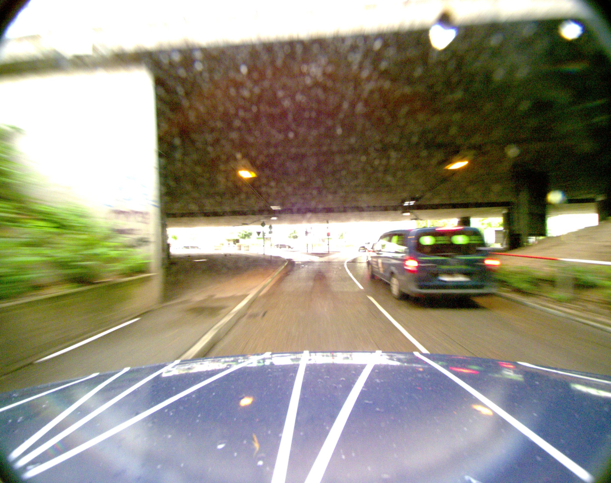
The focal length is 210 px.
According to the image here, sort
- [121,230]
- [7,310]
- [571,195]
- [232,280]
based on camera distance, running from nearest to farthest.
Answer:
1. [7,310]
2. [121,230]
3. [232,280]
4. [571,195]

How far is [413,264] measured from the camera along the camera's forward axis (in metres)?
4.58

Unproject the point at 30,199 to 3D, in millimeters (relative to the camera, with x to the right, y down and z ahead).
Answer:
(-6128, -987, 4769)

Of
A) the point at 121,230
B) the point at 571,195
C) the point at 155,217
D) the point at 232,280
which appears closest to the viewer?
the point at 121,230

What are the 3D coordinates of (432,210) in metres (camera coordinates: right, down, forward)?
(12.66, -3.41, 21.63)

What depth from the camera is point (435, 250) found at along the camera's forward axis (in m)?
4.49

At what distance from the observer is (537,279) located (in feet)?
16.9

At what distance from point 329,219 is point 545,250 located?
20778 millimetres

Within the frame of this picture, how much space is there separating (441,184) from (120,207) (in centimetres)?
1282

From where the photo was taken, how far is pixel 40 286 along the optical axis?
3.22 metres

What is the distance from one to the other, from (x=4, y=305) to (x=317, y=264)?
540 inches

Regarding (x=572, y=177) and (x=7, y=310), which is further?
(x=572, y=177)

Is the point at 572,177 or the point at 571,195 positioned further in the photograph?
the point at 571,195

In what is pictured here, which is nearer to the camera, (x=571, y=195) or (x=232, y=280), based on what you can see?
(x=232, y=280)

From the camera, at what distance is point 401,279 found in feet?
16.1

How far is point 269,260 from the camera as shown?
18.8m

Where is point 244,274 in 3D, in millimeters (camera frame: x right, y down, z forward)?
(-3100, 1522, 10748)

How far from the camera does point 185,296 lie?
6.45 m

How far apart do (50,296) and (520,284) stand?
368 inches

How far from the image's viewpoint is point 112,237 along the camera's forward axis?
471 cm

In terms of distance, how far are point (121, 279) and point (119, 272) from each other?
0.15m

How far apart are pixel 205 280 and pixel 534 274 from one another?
1104 cm

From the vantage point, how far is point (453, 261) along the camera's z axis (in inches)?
172
